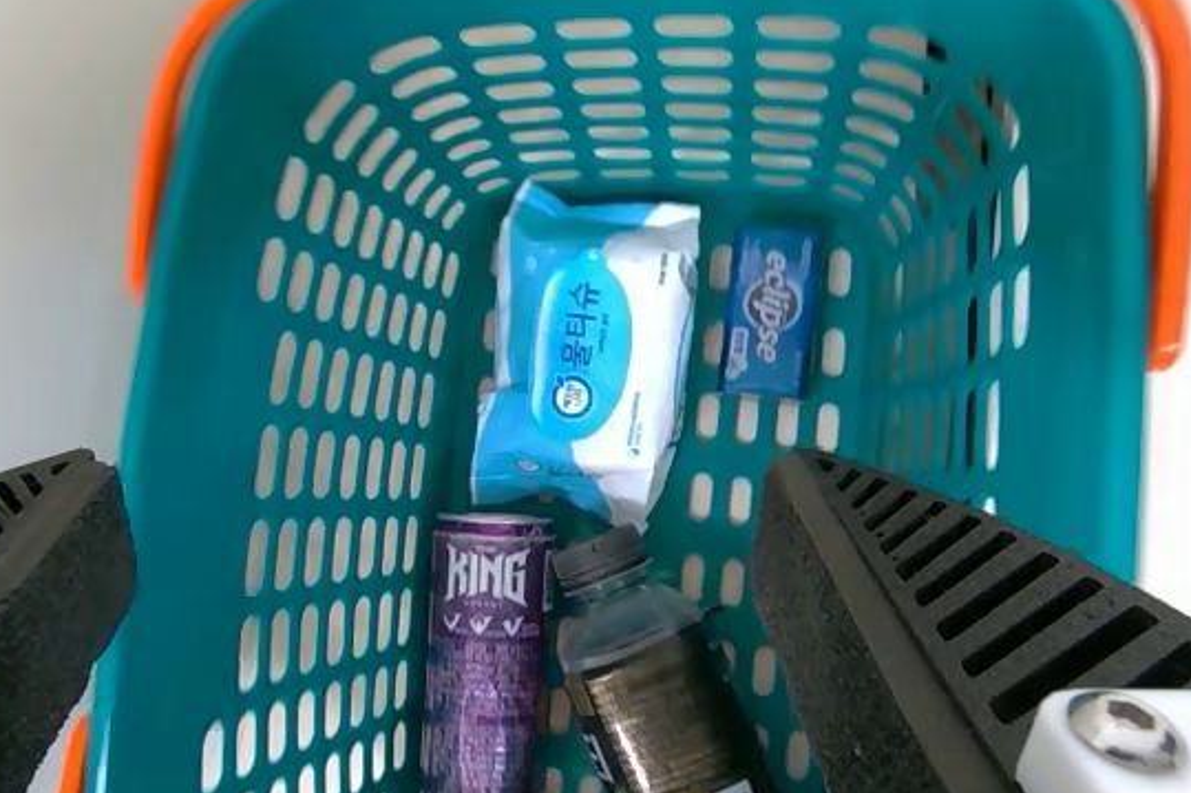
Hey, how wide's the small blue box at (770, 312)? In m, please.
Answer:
0.036 m
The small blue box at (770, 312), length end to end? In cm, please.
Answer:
7.5 cm
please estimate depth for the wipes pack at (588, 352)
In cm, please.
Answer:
37.5 cm
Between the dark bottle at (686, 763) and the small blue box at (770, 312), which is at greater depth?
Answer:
the small blue box
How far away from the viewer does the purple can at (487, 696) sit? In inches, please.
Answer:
14.3 in
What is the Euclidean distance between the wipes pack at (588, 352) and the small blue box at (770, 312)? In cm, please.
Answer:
8.4 cm
